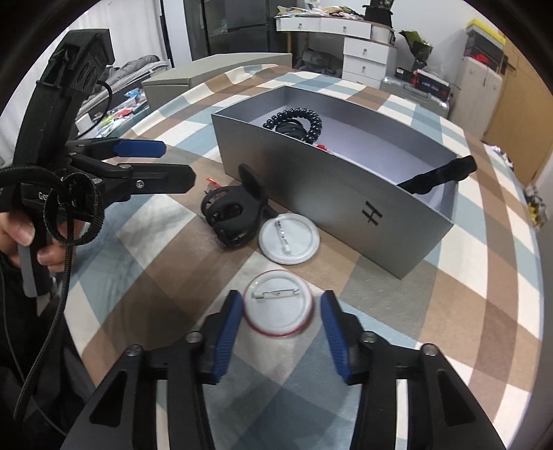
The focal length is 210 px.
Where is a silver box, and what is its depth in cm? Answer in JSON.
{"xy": [345, 193], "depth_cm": 11.6}
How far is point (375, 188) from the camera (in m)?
0.10
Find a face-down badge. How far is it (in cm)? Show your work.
Location: (278, 304)
Opposite edges: (274, 269), (283, 336)
Size in the image = sqrt((283 - 274)^2 + (336 - 269)^2) = 68 px
Real size ≈ 4.1 cm
Depth = focal length * real size / size in the image = 210 * 4.1 / 68 = 12.7 cm
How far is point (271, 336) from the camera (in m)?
0.12
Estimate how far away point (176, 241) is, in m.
0.15
